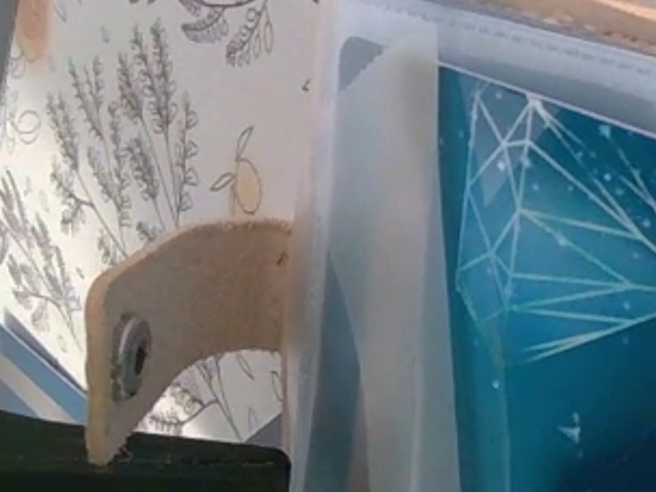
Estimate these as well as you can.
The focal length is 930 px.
**whats closer to the camera the spot at (42, 395) or the spot at (540, 9)**
spot at (540, 9)

**What is the depth value of the spot at (419, 141) (centimeters)? No need to be exact.**
10

**How much distance separates the camera from the spot at (42, 266) (centimeters)? No need to be exact.**
27

